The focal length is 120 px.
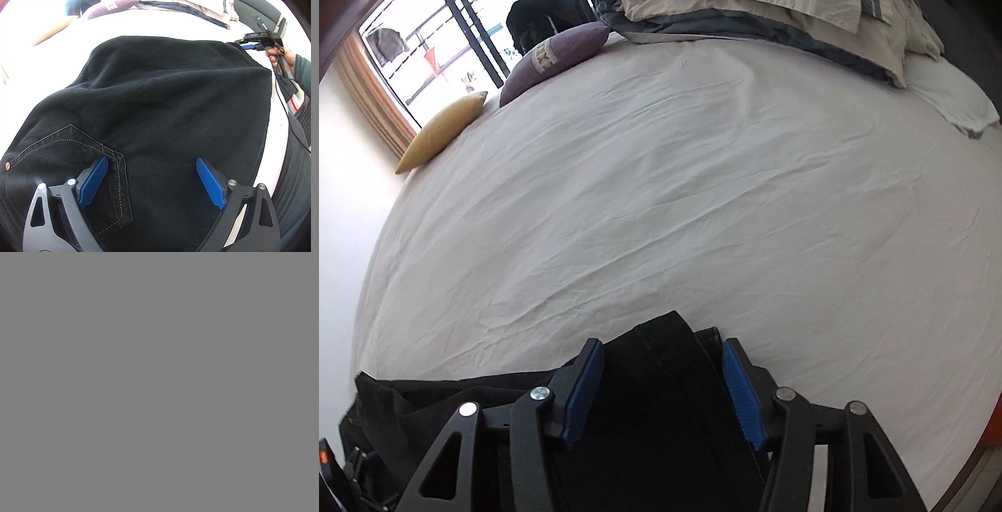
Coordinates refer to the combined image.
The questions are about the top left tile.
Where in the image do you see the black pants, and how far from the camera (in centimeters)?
(155, 108), 11.7 centimeters

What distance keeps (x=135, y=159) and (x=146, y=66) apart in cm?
10.5

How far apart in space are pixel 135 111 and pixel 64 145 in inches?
3.18

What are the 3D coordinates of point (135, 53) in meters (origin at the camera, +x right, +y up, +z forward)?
(-0.020, 0.087, 0.125)

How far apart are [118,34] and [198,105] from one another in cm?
34.5

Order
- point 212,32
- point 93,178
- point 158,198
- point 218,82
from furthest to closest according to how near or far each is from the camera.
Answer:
point 212,32 > point 218,82 > point 158,198 > point 93,178

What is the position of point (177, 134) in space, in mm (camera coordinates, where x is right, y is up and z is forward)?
(24, -9, 113)

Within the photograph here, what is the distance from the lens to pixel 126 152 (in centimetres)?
10.5

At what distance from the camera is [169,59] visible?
5.37 inches

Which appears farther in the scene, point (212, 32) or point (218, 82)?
point (212, 32)

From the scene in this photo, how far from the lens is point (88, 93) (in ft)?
0.33

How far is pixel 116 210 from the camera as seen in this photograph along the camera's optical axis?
3.49 inches

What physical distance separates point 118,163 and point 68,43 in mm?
466

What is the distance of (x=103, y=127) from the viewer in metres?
0.10

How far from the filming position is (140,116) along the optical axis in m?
0.12

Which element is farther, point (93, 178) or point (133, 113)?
point (133, 113)

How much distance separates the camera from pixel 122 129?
0.362 feet

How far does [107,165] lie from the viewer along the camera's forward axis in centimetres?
9.9
